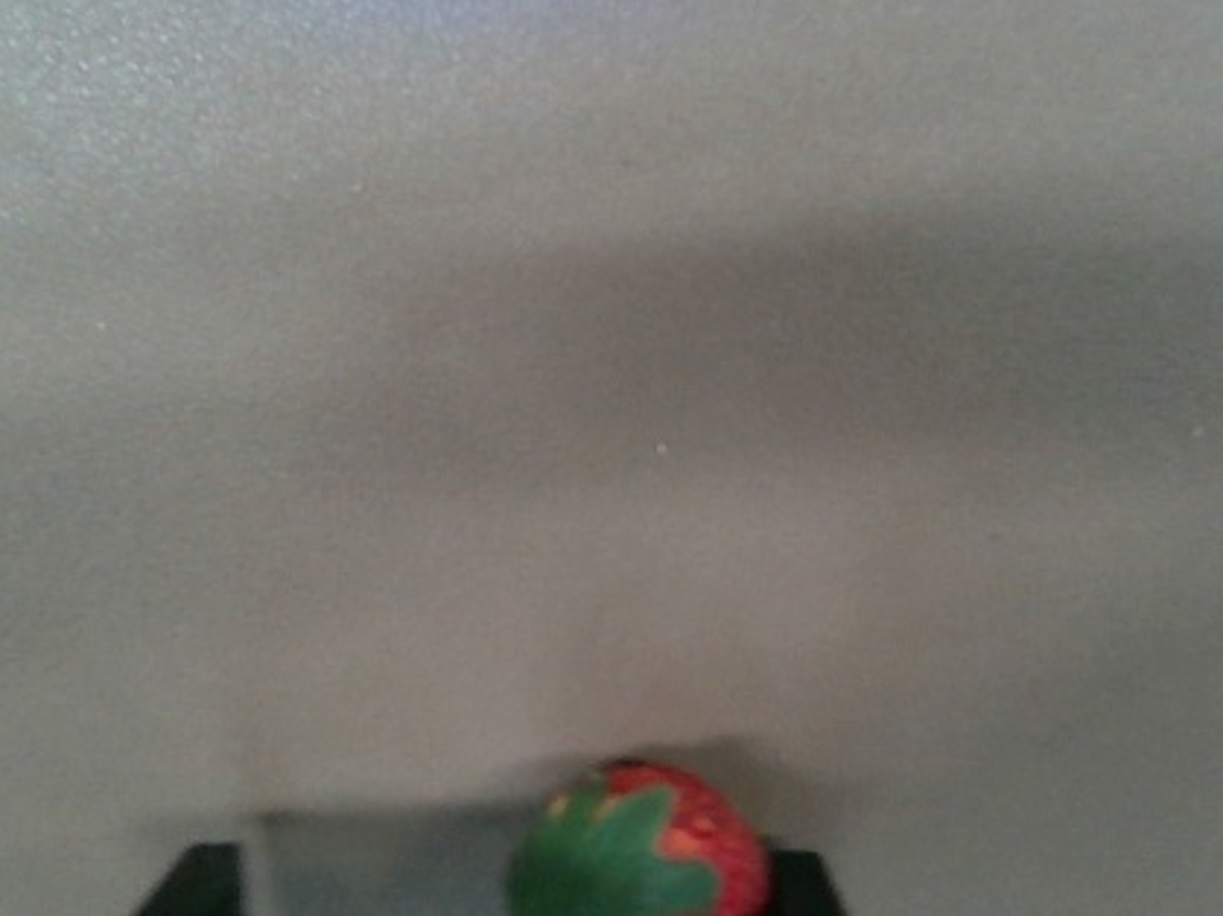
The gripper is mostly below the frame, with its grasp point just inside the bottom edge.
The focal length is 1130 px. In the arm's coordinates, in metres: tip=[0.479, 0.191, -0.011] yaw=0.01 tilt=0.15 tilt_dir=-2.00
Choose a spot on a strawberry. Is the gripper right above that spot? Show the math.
Strawberry: at (634, 888)
Spot straight below the gripper: (513, 893)
Error right in the image ≈ 0.017 m
Error up in the image ≈ 0.020 m
Image right, in the arm's axes = (cos(yaw), sin(yaw)) = (cos(0.01), sin(0.01)) = (1.000, 0.010)
Image up, in the arm's axes = (-sin(yaw), cos(yaw)) = (-0.010, 1.000)
Move = error right * image right + error up * image up = 0.017 * (1.000, 0.010) + 0.020 * (-0.010, 1.000) = (0.017, 0.020) m
New position = tip + move = (0.479, 0.191) + (0.017, 0.020) = (0.496, 0.211) m
Distance to move = sqrt(0.017^2 + 0.020^2) = 0.026 m
Lined up (within 0.02 m)? 0.026 >= 0.02, so no
